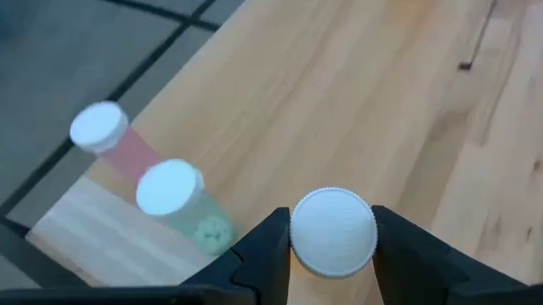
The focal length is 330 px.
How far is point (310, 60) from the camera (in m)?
0.252
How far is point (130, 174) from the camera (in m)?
0.191
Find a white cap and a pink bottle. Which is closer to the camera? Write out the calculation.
White cap: at (334, 234), depth ≈ 9.4 cm
Pink bottle: at (103, 135), depth ≈ 15.8 cm
Comparison: 9.4 < 15.8
Closer: white cap
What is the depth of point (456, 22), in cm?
25.0
